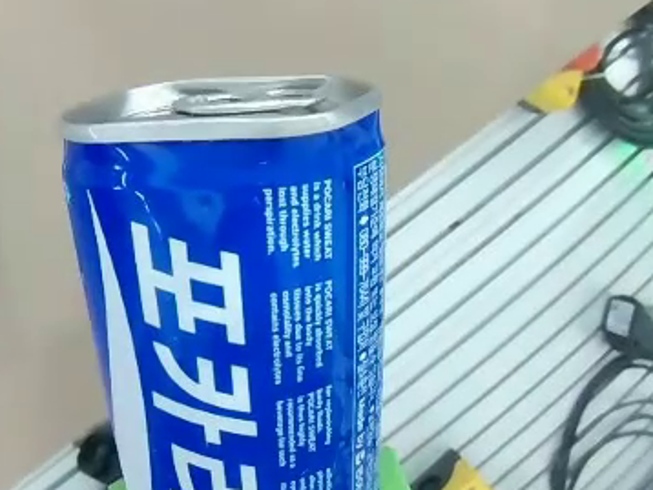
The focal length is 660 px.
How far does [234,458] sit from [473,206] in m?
0.50

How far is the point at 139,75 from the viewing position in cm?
34.1

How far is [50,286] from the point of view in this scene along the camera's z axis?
33.8 centimetres

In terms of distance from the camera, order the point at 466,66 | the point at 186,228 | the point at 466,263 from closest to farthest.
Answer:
1. the point at 186,228
2. the point at 466,66
3. the point at 466,263

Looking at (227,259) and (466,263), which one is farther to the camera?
(466,263)

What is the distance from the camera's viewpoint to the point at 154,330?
88mm

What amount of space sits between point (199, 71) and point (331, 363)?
288 millimetres

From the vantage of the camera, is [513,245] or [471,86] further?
[513,245]

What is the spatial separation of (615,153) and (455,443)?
32.2 centimetres

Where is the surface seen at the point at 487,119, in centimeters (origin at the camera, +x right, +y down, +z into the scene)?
(10.3, -8.0, 40.8)

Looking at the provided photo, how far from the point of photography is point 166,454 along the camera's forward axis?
96 mm

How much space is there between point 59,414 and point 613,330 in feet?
1.69

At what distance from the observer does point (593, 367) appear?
634 mm

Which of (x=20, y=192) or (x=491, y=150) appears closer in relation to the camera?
(x=20, y=192)

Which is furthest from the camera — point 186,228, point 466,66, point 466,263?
point 466,263

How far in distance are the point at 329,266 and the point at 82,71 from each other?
0.29 metres

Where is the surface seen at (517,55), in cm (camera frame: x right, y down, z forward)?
(12.6, -12.4, 41.1)

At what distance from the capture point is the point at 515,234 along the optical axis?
0.59 metres

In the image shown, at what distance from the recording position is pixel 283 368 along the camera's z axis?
0.298 ft

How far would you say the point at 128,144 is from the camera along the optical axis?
0.261 ft

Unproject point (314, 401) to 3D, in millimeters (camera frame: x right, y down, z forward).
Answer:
(-2, 23, 95)

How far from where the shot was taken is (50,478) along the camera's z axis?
48.1 centimetres

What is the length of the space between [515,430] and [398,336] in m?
0.17
